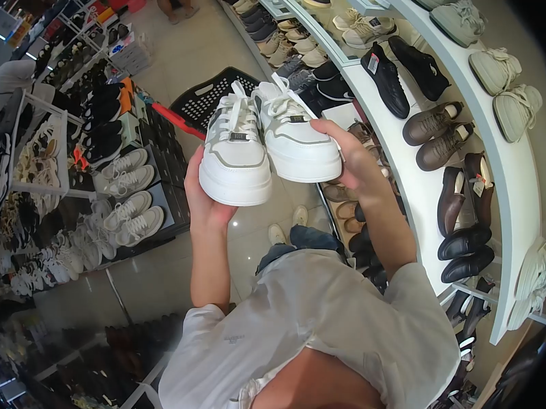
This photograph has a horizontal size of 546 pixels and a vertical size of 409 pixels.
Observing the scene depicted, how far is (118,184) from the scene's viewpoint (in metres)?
0.76

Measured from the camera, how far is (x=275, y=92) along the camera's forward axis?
11.94 inches

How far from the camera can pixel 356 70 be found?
24.03 inches

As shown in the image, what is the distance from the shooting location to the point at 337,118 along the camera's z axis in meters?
0.94

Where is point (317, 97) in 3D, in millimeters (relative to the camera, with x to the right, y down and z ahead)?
(263, -601, 1060)

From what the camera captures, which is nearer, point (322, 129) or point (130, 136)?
point (322, 129)

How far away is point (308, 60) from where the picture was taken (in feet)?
3.29

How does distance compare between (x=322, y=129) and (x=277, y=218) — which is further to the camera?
(x=277, y=218)

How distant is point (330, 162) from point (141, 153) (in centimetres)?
90.6

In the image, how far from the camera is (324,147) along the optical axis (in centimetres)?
24.4

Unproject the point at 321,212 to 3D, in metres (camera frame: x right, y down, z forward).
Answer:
(0.335, 0.057, 1.439)

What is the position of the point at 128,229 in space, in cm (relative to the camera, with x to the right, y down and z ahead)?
(-60.9, 11.1, 73.7)

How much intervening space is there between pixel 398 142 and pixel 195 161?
2.126ft

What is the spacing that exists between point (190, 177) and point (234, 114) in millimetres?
113

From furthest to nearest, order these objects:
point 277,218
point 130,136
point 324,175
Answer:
point 277,218 > point 130,136 > point 324,175

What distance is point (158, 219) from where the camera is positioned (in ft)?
2.70

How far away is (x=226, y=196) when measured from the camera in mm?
250

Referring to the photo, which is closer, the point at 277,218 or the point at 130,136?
the point at 130,136

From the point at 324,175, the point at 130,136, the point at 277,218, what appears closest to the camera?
the point at 324,175

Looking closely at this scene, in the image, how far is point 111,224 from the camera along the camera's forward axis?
28.32 inches

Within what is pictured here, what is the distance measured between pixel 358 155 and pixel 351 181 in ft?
0.15

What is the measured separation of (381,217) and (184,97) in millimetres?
1021

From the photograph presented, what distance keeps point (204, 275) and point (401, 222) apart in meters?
0.35
